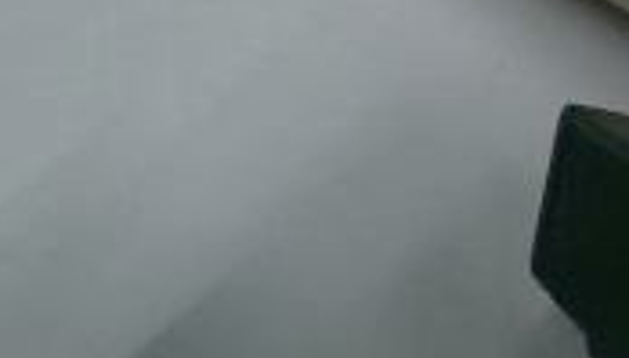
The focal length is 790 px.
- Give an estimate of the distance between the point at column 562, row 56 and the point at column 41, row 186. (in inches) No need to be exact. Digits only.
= 4
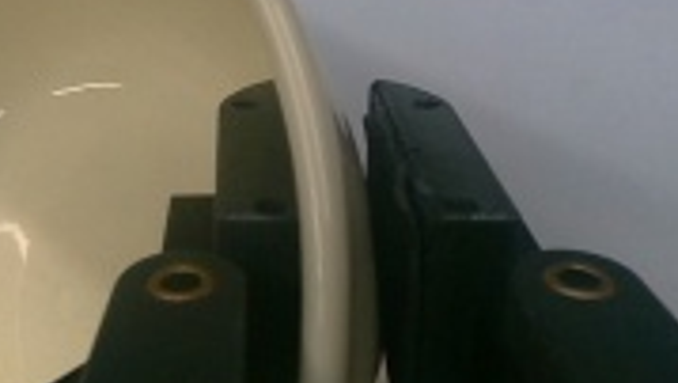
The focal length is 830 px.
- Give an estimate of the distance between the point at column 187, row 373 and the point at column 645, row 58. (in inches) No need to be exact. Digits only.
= 5
